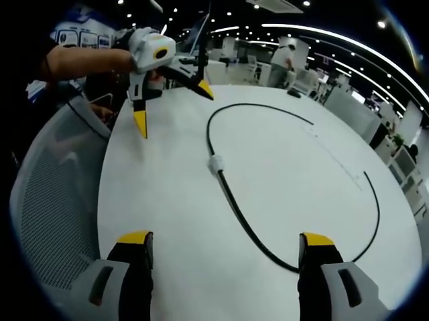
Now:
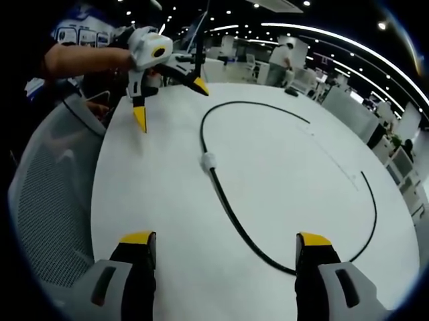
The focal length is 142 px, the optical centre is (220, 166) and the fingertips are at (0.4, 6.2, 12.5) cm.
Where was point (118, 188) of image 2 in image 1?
[123, 191]
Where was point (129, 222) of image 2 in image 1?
[133, 224]
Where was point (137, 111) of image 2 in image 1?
[137, 115]
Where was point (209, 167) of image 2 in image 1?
[217, 169]
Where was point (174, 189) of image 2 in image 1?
[182, 192]
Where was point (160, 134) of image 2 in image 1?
[164, 137]
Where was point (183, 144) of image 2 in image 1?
[189, 147]
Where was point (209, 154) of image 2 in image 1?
[216, 157]
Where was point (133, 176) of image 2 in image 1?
[138, 179]
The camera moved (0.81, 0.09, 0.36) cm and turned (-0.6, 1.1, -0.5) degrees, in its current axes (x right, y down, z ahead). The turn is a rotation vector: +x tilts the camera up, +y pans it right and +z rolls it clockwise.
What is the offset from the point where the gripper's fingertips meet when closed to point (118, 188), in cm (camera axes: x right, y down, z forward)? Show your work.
Same point in image 1: (123, 191)
Lens distortion: too large to triangulate
Estimated depth: about 19.0 cm
Right of the camera: about -17.0 cm
Down from the camera: about 3.6 cm
From the fingertips = (right, down, depth) - fingertips = (-17.0, 3.6, 19.0) - (0.4, 6.2, 12.5) = (-17.4, -2.6, 6.5) cm
Between the fingers? no
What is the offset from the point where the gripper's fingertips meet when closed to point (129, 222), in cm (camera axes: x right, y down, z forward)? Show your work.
Same point in image 1: (133, 224)
Lens distortion: too large to triangulate
Estimated depth: about 15.8 cm
Right of the camera: about -12.7 cm
Down from the camera: about 7.9 cm
From the fingertips = (right, down, depth) - fingertips = (-12.7, 7.9, 15.8) - (0.4, 6.2, 12.5) = (-13.1, 1.7, 3.3) cm
Between the fingers? no
